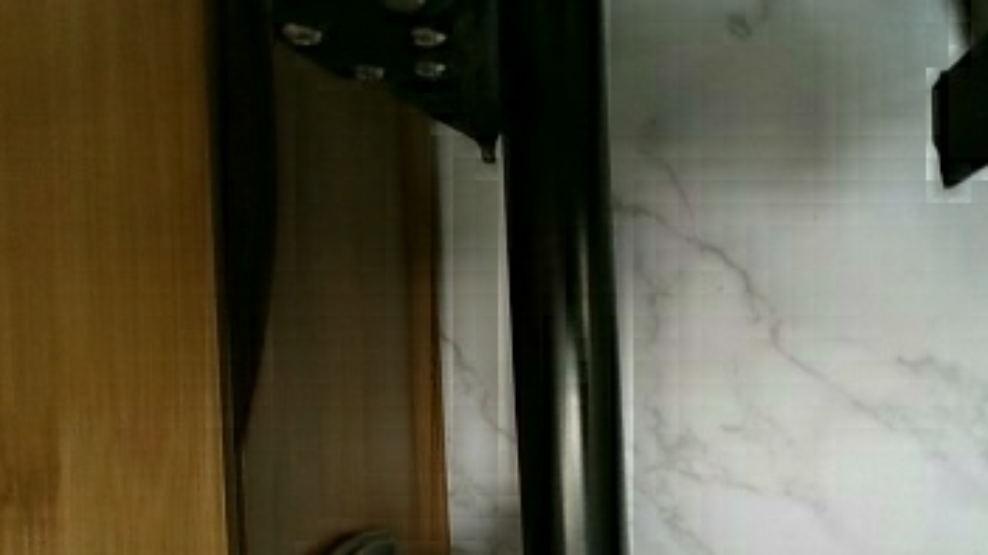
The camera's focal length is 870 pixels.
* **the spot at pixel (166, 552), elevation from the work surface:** 12.8 centimetres
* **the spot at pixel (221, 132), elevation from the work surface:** 12.4 centimetres
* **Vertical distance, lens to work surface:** 24.8 centimetres
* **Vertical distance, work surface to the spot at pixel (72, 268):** 12.7 centimetres
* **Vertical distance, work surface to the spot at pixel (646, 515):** 0.0 centimetres
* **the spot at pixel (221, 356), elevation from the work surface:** 12.5 centimetres
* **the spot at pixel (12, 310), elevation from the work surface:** 12.7 centimetres
